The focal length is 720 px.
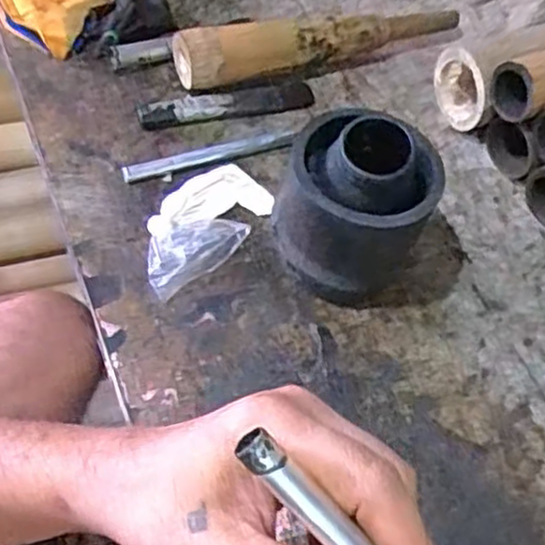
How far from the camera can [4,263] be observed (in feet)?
3.29

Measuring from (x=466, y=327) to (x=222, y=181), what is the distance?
22.1 cm

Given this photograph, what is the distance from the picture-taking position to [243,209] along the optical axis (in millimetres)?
580

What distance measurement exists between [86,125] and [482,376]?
1.229 feet

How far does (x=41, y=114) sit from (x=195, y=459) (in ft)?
1.42

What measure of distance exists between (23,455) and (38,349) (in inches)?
10.62

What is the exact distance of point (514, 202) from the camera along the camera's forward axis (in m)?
0.63

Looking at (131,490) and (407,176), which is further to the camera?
(407,176)

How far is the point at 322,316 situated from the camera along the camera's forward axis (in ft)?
1.78

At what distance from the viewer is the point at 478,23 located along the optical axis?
0.76 metres

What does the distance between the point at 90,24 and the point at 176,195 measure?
19.5 centimetres

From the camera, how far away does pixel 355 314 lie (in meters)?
0.55

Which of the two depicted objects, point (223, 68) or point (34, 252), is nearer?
point (223, 68)

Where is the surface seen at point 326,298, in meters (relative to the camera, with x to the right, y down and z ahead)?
(0.040, 0.020, 0.549)

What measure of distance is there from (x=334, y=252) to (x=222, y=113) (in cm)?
19.1

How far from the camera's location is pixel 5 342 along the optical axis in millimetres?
530

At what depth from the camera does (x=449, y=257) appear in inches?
23.24

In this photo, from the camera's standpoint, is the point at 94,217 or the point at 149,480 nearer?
the point at 149,480

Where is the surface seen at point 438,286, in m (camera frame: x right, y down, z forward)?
(0.130, 0.011, 0.572)

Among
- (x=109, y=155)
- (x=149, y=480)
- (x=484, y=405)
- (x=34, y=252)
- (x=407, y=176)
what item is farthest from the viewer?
(x=34, y=252)

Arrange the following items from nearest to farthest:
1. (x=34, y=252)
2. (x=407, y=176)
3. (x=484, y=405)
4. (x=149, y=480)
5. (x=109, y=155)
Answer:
(x=149, y=480) → (x=407, y=176) → (x=484, y=405) → (x=109, y=155) → (x=34, y=252)

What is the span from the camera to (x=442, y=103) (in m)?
0.68

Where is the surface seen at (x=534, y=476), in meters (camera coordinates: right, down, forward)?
(0.179, 0.140, 0.498)
